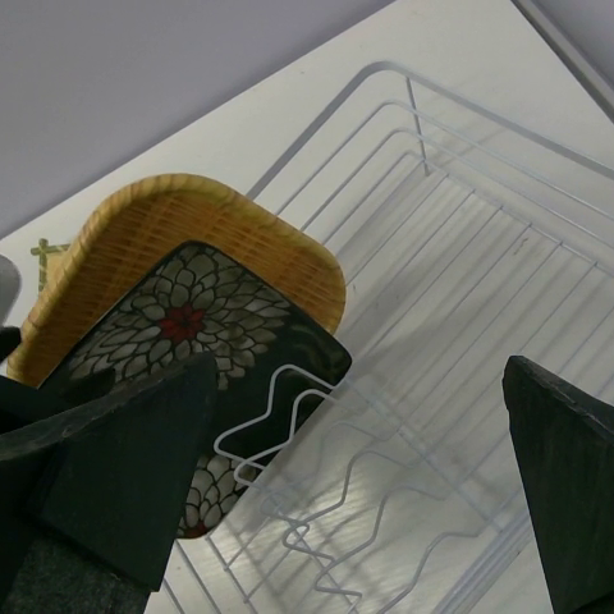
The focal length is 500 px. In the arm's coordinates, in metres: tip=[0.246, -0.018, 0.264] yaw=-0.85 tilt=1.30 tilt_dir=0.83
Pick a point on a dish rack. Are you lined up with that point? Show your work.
Dish rack: pixel (559, 255)
Spot straight below the gripper: (496, 456)
Offset right in the picture ~ 0.064 m
Offset up in the picture ~ 0.154 m
Picture right, in the arm's axes = (cos(yaw), sin(yaw)) = (cos(-0.85), sin(-0.85)) = (0.660, -0.751)
Picture up, in the arm's axes = (-sin(yaw), cos(yaw)) = (0.751, 0.660)
Move = offset right * picture right + offset up * picture up = 0.064 * (0.660, -0.751) + 0.154 * (0.751, 0.660) = (0.158, 0.054) m
Goal = tip + move = (0.246, -0.018) + (0.158, 0.054) = (0.404, 0.036) m
Length of the move = sqrt(0.158**2 + 0.054**2) = 0.167 m
Lined up (within 0.02 m)? 0.167 >= 0.02, so no
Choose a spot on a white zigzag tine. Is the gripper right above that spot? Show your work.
White zigzag tine: pixel (270, 409)
Spot straight below the gripper: (496, 456)
Offset right in the picture ~ -0.144 m
Offset up in the picture ~ 0.030 m
Picture right, in the arm's axes = (cos(yaw), sin(yaw)) = (cos(-0.85), sin(-0.85)) = (0.660, -0.751)
Picture up, in the arm's axes = (-sin(yaw), cos(yaw)) = (0.751, 0.660)
Move = offset right * picture right + offset up * picture up = -0.144 * (0.660, -0.751) + 0.030 * (0.751, 0.660) = (-0.073, 0.128) m
Goal = tip + move = (0.246, -0.018) + (-0.073, 0.128) = (0.173, 0.110) m
Length of the move = sqrt((-0.073)**2 + 0.128**2) = 0.147 m
Lined up (within 0.02 m)? 0.147 >= 0.02, so no
